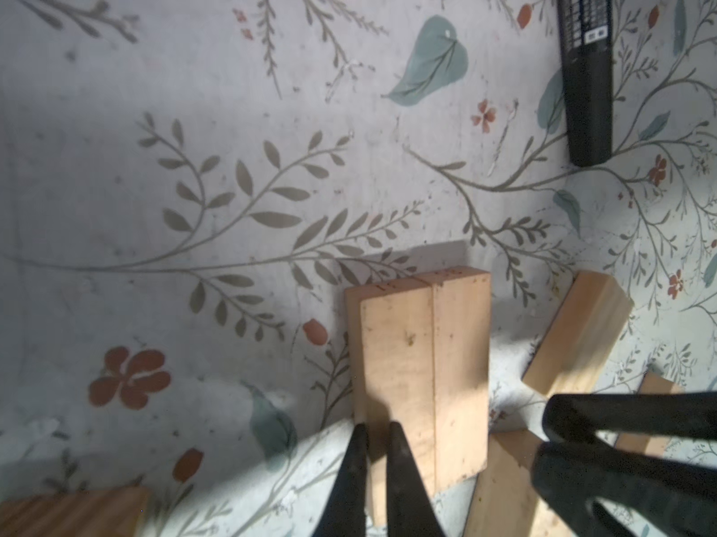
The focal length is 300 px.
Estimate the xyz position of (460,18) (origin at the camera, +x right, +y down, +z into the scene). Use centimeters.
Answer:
(3.4, -7.8, 9.8)

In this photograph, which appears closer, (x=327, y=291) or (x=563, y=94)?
(x=327, y=291)

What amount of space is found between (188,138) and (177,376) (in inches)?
2.29

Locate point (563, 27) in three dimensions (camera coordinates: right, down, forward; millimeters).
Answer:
(78, -86, 110)

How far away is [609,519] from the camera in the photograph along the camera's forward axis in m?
0.077

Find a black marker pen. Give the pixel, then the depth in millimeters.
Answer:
[588,93], 110 millimeters

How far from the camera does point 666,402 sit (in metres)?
0.085

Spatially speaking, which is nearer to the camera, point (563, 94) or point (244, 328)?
point (244, 328)

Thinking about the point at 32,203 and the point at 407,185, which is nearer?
the point at 32,203

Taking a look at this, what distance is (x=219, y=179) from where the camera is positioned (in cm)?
8.1

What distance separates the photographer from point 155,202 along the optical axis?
0.077 meters

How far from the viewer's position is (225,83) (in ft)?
0.257

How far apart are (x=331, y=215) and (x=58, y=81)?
0.211 feet

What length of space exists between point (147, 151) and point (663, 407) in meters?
0.155

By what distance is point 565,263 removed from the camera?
0.137 m

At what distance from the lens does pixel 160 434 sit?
8.6 cm

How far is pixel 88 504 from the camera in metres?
0.079

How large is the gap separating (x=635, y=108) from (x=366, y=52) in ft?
0.466
